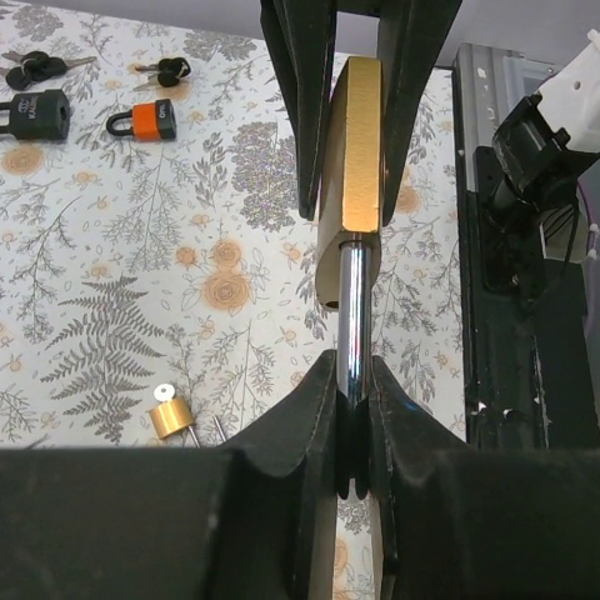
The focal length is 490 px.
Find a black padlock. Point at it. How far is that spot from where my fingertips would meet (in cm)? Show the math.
Where the fingertips would meet: pixel (353, 363), depth ≈ 14.9 cm
Black padlock: pixel (38, 113), depth ≈ 50.3 cm
Ahead = object depth - fingertip depth = 50.3 - 14.9 = 35.4 cm
Right of the fingertips ≈ -33.1 cm
Down from the fingertips ≈ -21.7 cm
Total distance = sqrt(ahead^2 + right^2 + down^2) = sqrt(35.4^2 + (-33.1)^2 + (-21.7)^2) = 53.1 cm
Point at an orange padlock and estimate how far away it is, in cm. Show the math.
Location: (155, 118)
Opposite edges: (139, 104), (142, 141)
Size in the image = sqrt((142 - 139)^2 + (141 - 104)^2) = 37 px
Real size ≈ 4.0 cm
Distance = focal length * real size / size in the image = 490 * 4.0 / 37 = 53.0 cm
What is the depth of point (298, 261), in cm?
49.7
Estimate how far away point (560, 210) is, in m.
0.550
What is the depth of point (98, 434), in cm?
40.1
